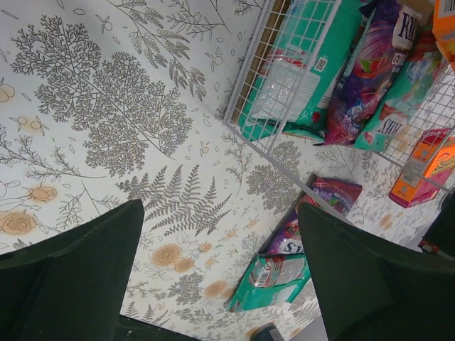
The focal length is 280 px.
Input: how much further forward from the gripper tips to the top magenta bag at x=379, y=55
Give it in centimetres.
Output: 17.3 cm in the pointing direction.
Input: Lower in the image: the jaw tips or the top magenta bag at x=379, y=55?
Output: In the image, the jaw tips appear lower than the top magenta bag at x=379, y=55.
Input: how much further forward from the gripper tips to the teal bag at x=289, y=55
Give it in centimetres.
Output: 15.3 cm in the pointing direction.
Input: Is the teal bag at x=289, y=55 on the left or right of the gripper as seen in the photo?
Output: Should be right.
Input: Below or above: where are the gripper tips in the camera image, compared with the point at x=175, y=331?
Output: In the camera image, the gripper tips are above the point at x=175, y=331.
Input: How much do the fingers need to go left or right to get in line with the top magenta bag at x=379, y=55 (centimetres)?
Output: Looks like 15.1 cm to the right.
